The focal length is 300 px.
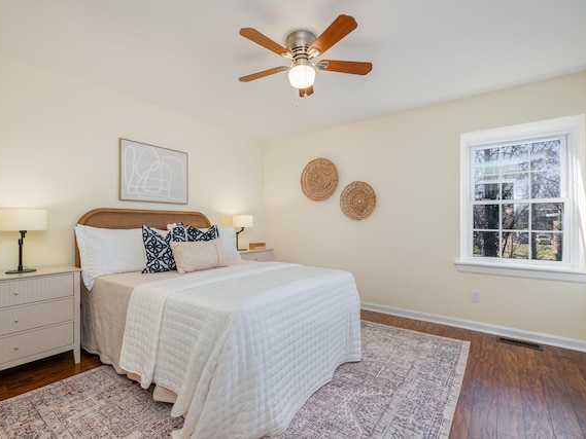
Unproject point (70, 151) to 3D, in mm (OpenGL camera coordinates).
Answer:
(-2057, 628, -2706)

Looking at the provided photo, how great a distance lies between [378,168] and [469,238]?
1.28m

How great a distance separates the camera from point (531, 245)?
3.08 meters

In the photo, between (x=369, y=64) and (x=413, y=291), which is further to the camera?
(x=413, y=291)

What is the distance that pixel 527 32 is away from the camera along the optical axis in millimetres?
2110

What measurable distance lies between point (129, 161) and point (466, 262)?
3.71 meters

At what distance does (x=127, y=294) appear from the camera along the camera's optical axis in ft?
6.80

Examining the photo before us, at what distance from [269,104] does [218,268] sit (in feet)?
6.13

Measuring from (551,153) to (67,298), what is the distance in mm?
4501

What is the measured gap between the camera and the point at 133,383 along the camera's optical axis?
2048mm

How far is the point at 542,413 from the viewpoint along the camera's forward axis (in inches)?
72.1

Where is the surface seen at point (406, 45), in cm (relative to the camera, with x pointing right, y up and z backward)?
(83, 128, -224)

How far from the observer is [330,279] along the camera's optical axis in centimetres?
229

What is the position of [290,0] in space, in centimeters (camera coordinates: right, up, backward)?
(-1, 129, -177)

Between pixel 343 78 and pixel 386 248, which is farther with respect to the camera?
pixel 386 248

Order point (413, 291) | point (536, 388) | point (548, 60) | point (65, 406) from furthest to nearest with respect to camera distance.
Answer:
point (413, 291)
point (548, 60)
point (536, 388)
point (65, 406)

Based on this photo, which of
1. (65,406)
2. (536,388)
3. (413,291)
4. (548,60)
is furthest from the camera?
(413,291)

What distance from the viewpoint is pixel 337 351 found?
224 centimetres

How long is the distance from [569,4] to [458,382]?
249 centimetres

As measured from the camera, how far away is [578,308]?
2.75 metres

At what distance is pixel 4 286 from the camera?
6.54 ft

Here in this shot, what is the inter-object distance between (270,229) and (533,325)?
11.1 ft

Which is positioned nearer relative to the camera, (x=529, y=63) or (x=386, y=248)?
(x=529, y=63)
